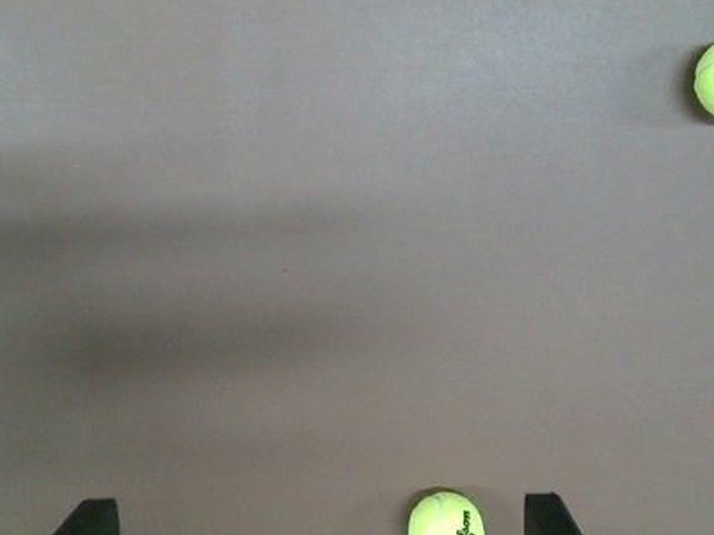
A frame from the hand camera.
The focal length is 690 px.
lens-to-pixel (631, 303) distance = 0.602 meters
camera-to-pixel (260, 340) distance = 0.624 meters
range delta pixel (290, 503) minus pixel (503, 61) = 0.097 meters
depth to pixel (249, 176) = 0.591 meters
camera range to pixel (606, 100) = 0.565 meters
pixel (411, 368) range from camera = 0.624 meters
